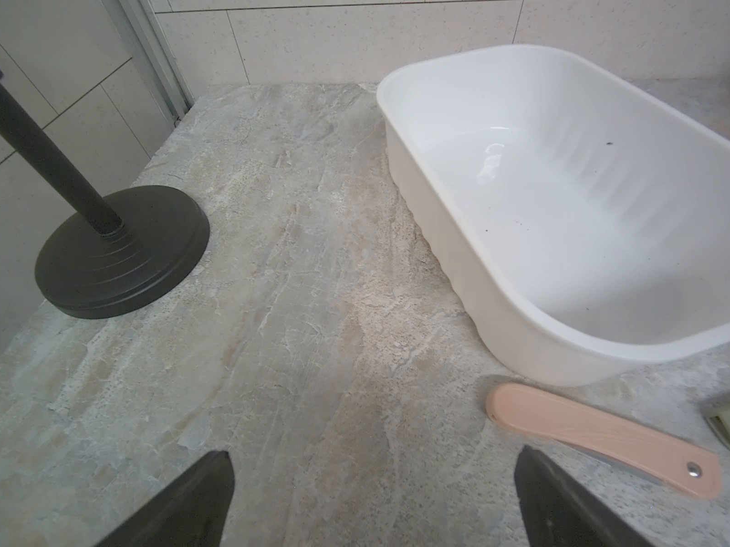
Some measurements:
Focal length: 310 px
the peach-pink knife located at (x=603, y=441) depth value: 13 centimetres
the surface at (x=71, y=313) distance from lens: 20 centimetres
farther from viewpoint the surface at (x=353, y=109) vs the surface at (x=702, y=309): the surface at (x=353, y=109)
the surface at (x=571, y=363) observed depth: 12 centimetres
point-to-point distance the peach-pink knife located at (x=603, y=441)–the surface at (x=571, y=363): 5 centimetres
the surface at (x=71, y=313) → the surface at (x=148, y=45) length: 32 centimetres
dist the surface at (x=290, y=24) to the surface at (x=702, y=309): 43 centimetres
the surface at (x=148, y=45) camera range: 37 centimetres
